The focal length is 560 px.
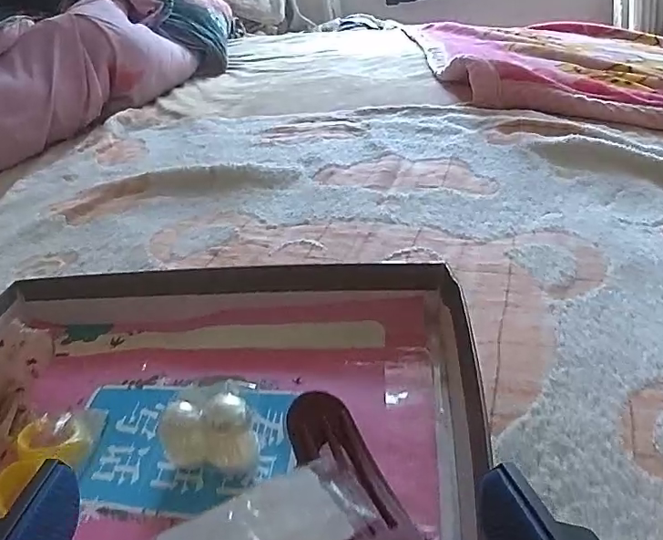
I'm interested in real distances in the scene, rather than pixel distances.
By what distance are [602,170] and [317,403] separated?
437mm

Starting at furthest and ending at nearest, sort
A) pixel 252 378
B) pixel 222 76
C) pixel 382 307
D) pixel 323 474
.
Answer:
pixel 222 76
pixel 382 307
pixel 252 378
pixel 323 474

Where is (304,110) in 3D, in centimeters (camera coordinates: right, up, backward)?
(-3.6, 23.2, -79.5)

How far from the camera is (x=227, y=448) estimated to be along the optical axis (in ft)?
0.746

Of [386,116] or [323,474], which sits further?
[386,116]

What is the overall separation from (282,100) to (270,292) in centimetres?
60.0

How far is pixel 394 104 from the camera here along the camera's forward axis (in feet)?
2.519

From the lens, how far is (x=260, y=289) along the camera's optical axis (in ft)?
1.130

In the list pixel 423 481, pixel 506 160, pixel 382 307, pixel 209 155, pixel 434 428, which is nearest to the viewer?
pixel 423 481

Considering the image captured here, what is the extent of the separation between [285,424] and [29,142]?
734 millimetres

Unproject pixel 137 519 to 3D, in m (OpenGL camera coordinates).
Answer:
(-0.084, -0.109, -0.218)

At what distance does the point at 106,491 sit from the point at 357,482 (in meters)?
0.119

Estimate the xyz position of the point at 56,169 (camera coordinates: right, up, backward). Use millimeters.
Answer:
(-364, 142, -676)

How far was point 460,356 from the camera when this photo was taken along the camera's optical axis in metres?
0.272

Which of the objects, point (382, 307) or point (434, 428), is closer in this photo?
point (434, 428)

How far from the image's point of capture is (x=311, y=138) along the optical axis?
2.189 ft

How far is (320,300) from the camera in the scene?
1.120 feet

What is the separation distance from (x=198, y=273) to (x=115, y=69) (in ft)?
2.293

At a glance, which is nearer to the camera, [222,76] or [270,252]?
[270,252]

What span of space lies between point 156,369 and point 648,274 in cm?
34.7

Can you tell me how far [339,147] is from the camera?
623 mm

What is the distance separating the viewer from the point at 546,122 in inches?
24.62

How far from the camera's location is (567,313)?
0.336 meters
